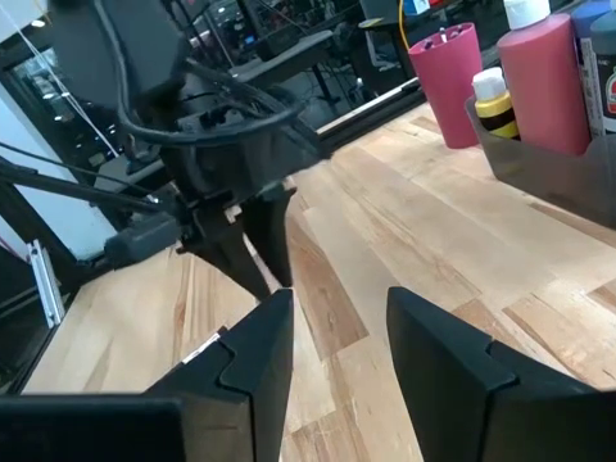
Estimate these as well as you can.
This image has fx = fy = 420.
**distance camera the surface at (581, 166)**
I'd say 29.7 cm.

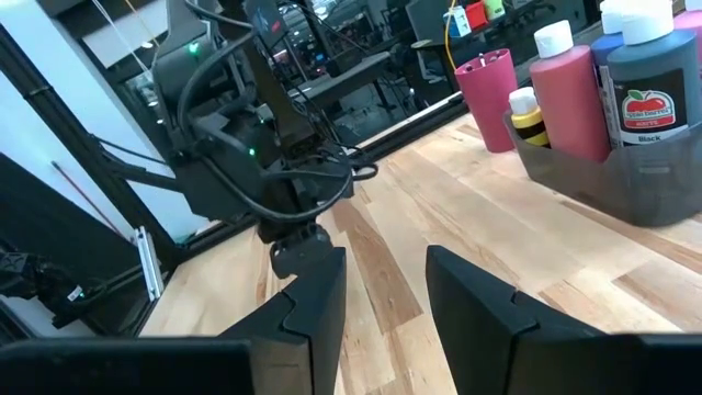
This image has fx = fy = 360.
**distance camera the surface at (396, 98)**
I'd say 363.2 cm.

